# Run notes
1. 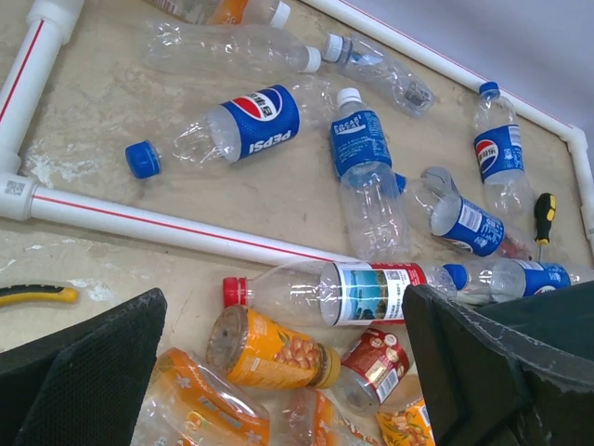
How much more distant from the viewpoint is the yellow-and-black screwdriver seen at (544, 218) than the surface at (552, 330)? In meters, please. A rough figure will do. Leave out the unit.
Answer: 0.24
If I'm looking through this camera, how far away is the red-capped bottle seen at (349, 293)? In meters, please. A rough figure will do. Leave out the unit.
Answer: 0.36
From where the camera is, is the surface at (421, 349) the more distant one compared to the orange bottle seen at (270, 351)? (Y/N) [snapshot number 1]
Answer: N.
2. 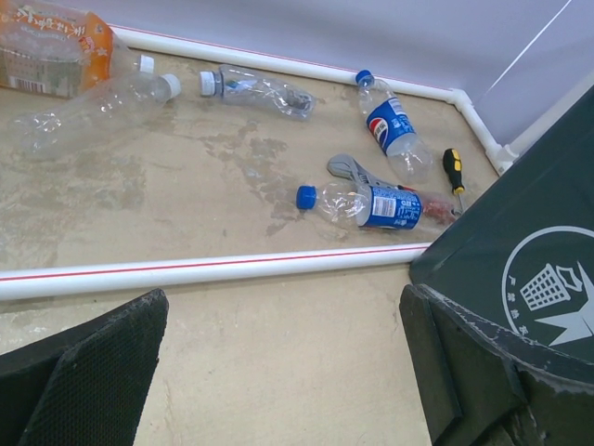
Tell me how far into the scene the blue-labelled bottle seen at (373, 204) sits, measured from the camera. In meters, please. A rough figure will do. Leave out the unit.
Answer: 0.53
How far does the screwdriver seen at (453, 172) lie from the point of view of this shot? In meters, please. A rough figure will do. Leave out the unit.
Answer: 0.71
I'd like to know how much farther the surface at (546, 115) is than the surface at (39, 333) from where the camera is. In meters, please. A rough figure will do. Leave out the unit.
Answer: 0.37
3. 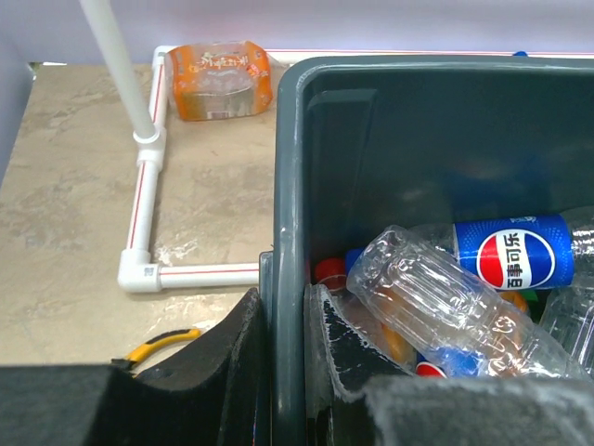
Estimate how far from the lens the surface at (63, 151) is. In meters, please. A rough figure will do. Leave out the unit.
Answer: 0.58
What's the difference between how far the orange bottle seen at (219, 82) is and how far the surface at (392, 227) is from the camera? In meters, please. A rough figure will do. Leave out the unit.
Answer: 0.27
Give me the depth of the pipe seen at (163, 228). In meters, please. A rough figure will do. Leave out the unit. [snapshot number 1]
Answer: 0.35
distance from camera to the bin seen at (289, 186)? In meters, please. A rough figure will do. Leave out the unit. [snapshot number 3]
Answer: 0.16
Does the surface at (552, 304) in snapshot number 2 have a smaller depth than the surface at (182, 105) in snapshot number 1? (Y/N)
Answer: Y.
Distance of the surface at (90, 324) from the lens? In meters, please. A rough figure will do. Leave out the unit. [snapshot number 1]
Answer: 0.10
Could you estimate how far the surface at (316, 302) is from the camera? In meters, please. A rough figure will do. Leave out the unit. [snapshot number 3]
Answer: 0.12
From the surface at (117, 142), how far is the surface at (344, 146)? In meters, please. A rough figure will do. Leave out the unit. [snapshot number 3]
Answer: 0.47
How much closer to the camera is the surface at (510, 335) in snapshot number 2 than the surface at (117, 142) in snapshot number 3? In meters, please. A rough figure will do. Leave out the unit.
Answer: 0.50
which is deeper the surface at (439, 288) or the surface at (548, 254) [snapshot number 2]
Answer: surface at (439, 288)
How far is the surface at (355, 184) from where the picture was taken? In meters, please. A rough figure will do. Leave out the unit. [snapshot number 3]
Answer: 0.26
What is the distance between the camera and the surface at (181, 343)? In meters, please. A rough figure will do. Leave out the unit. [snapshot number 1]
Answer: 0.35
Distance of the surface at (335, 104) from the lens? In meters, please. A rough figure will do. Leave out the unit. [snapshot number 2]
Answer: 0.71
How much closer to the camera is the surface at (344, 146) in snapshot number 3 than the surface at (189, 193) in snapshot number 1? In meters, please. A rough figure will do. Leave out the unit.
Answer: 0.17
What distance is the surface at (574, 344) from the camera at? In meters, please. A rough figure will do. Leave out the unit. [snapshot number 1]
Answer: 0.38
